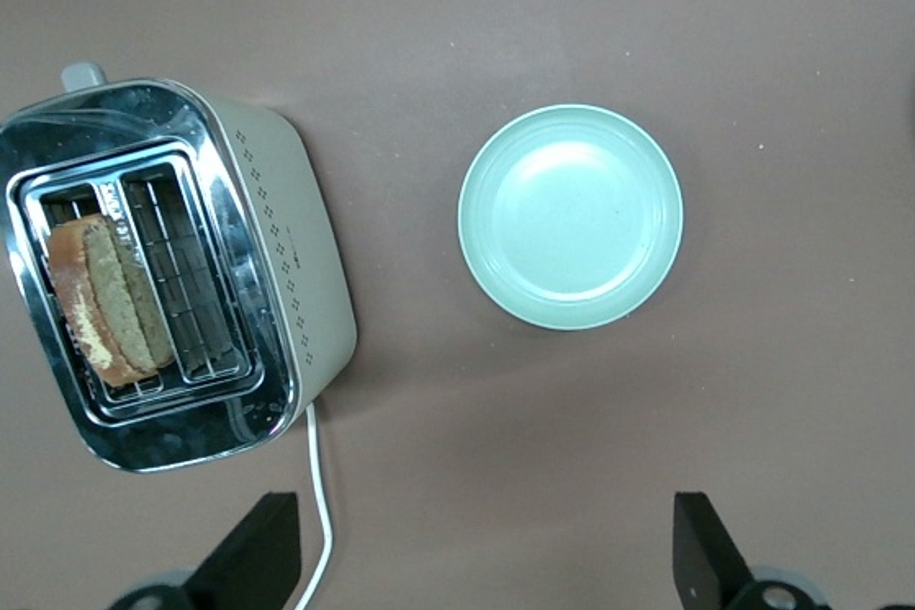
- Which direction, left or right, do you sweep the toaster to get it closer to the gripper, as the camera sees it?
- right
- Which way, right or left, should you tell someone standing behind the camera and facing the same way to turn so the toaster is straight ahead?
- left
